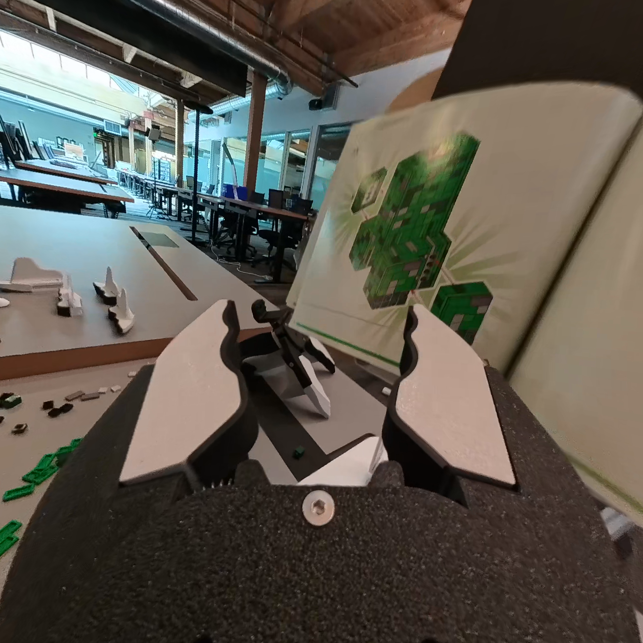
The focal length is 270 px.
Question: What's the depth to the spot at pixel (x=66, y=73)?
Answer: 475.6 centimetres

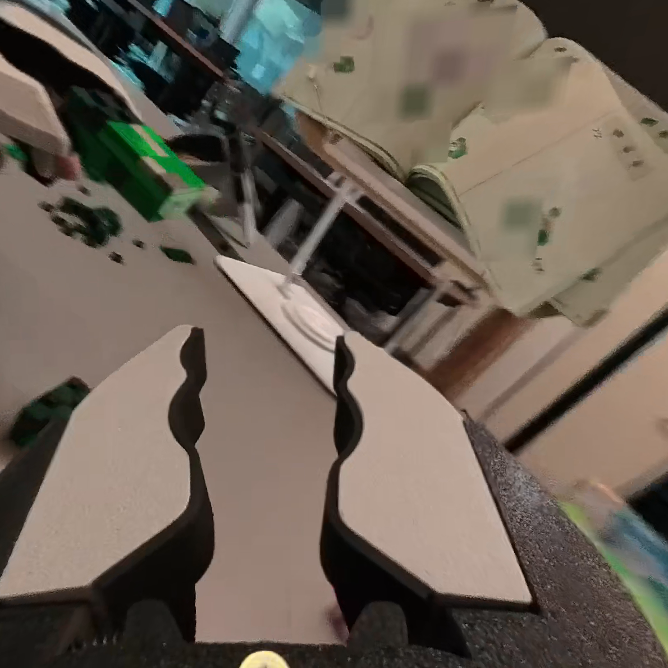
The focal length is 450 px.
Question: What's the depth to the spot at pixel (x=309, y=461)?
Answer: 29.0 centimetres

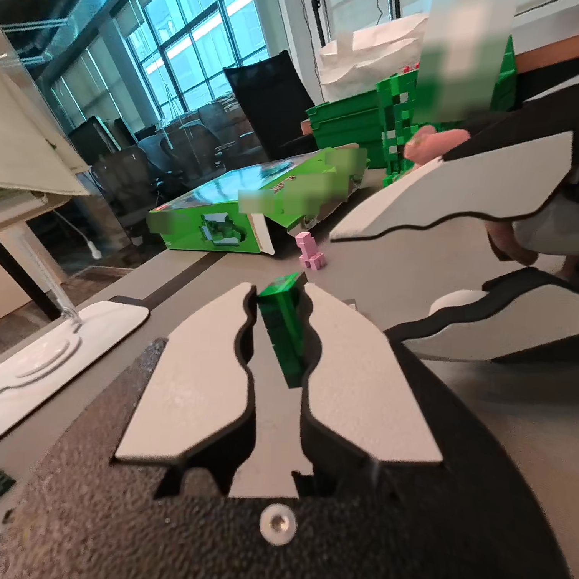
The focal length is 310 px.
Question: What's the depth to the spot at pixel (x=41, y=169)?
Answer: 32.4 centimetres

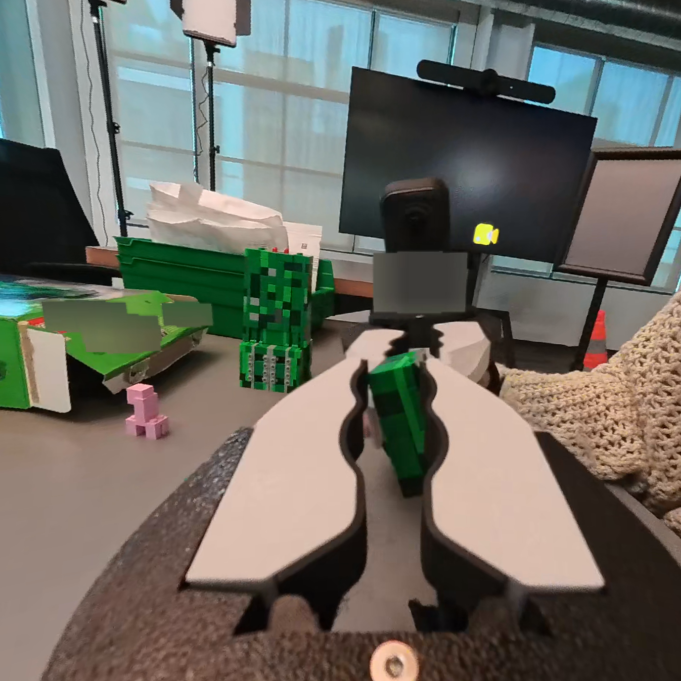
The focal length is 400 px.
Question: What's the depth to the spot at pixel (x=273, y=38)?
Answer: 399.3 centimetres

